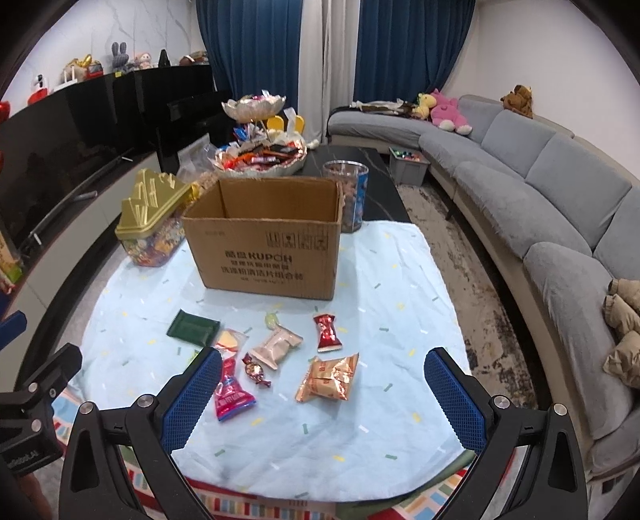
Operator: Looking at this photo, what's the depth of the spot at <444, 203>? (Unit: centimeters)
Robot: 154.0 centimeters
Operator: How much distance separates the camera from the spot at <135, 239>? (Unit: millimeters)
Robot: 403 millimeters
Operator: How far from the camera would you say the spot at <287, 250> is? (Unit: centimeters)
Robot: 33.4 centimeters
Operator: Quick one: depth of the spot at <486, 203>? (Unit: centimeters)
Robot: 86.4 centimeters
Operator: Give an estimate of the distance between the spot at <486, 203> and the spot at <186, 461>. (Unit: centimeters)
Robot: 122.4 centimeters
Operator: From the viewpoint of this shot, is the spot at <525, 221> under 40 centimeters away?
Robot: No
